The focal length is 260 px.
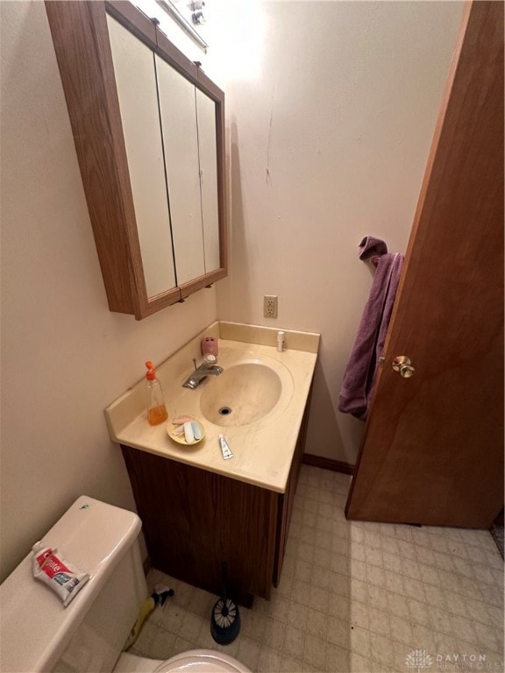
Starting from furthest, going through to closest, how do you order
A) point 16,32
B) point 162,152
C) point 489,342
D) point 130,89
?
point 489,342
point 162,152
point 130,89
point 16,32

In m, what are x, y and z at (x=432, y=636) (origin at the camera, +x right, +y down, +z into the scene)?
(0.67, 1.11, 0.96)

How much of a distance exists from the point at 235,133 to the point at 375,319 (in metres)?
0.94

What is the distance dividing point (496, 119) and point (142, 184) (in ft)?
2.90

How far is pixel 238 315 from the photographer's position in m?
1.35

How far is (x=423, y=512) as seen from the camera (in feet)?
4.11

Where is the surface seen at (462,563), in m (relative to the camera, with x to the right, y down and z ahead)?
(0.95, 1.03, 1.17)

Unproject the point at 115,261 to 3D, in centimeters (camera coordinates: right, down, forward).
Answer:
(-34, -19, 64)

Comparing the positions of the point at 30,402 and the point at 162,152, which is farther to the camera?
the point at 162,152

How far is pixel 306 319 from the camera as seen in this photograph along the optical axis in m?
1.26

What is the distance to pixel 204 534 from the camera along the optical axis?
90 cm

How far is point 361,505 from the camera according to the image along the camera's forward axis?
50.3 inches

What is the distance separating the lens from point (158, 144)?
2.28 feet

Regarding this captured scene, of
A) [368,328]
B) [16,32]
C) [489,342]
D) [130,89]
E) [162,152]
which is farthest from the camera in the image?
[368,328]

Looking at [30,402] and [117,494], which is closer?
[30,402]

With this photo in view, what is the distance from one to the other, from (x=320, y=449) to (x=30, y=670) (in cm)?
138

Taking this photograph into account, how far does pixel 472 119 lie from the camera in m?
0.64

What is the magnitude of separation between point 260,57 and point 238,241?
2.04 ft

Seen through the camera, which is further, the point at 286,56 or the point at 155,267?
the point at 286,56

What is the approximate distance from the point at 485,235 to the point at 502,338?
344mm

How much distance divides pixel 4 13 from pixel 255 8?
0.82 meters

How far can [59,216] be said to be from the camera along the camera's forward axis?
0.56 meters

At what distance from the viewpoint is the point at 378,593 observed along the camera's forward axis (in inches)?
42.0
